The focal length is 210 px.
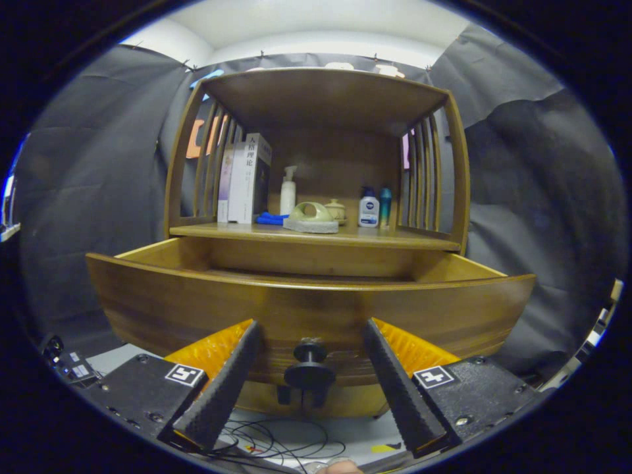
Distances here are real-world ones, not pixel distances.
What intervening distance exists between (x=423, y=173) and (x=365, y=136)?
264 millimetres

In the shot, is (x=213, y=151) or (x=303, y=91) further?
(x=213, y=151)

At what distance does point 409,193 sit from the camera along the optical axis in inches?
21.80

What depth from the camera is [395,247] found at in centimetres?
31.4

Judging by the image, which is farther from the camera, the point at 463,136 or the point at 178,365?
the point at 463,136

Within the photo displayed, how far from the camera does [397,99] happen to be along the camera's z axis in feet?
1.233

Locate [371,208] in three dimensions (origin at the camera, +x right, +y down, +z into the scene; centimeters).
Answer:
(16.7, -9.9, 61.9)

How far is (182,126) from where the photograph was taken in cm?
28.6

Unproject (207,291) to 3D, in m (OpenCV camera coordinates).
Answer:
(-0.080, 0.046, 0.136)

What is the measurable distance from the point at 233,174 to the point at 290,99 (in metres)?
0.274

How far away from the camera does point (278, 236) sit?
0.315 meters

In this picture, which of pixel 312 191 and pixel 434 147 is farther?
pixel 312 191

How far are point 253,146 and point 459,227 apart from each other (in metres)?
0.513

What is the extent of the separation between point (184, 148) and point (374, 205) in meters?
0.533

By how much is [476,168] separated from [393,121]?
619 mm

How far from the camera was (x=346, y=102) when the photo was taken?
433 millimetres

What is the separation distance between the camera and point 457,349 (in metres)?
0.149

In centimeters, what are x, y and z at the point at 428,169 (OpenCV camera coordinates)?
(27.7, -19.2, 44.4)

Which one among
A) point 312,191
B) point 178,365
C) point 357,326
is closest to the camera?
point 178,365

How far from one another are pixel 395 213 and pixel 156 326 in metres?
0.682

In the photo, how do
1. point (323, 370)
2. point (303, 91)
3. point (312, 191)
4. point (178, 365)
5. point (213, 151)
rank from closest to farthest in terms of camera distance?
point (178, 365)
point (323, 370)
point (303, 91)
point (213, 151)
point (312, 191)

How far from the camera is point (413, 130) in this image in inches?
20.24

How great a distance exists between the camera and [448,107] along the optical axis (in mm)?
298
